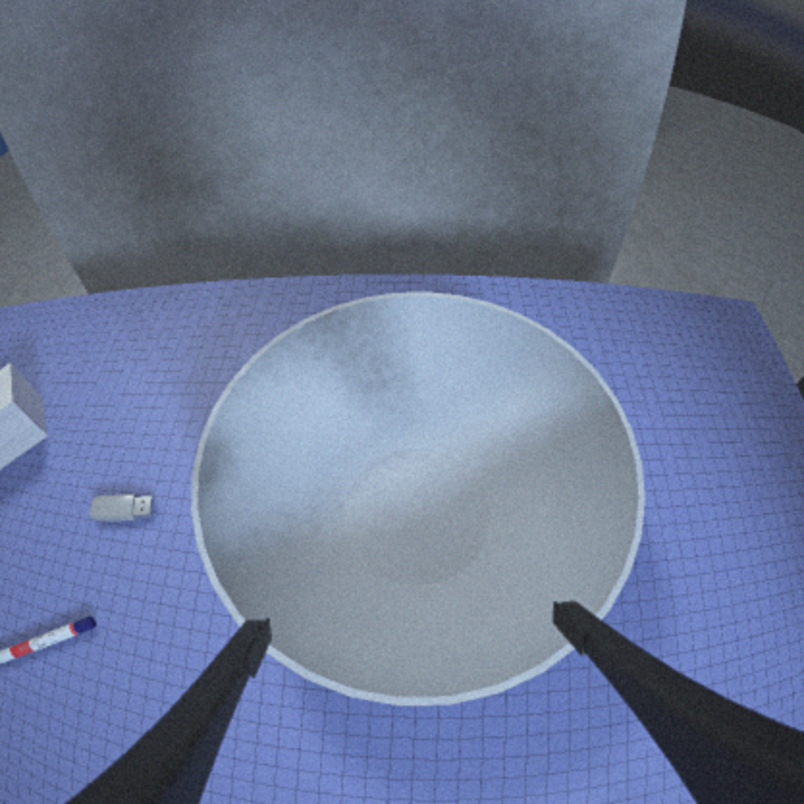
Does the hand have to go higher or lower in its camera image to point at the pen? The gripper, to aim squarely at the pen, must move in the image down.
Does the hand have to go higher or lower in its camera image to point at the bowl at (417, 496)? The gripper, to aim squarely at the bowl, must move in the image up.
Does the hand have to go higher or lower in its camera image to point at the block? The gripper, to aim squarely at the block, must move in the image up.
Does the hand have to go higher or lower in its camera image to point at the spot at (675, 425)? The gripper, to aim squarely at the spot at (675, 425), must move in the image up.
Are my fingertips within 90 millimetres of the plug? (Y/N) N
State whether the pen appears left or right of the gripper. With the gripper as reference, the pen sits to the left.
